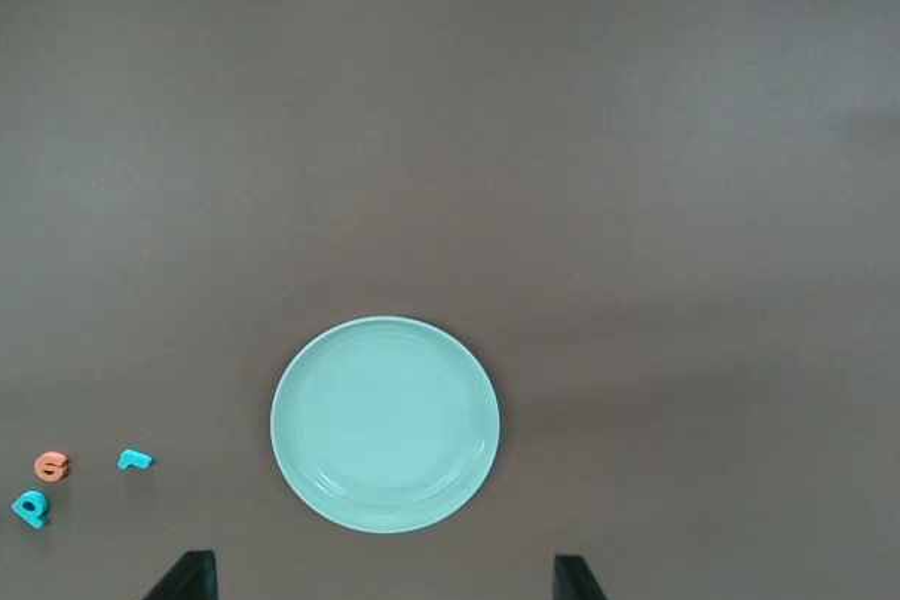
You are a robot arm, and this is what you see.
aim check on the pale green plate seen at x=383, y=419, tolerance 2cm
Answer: No
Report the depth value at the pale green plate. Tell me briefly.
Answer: About 52.0cm.
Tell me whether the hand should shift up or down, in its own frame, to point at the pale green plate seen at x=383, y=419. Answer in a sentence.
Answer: It's down in the gripper's frame.
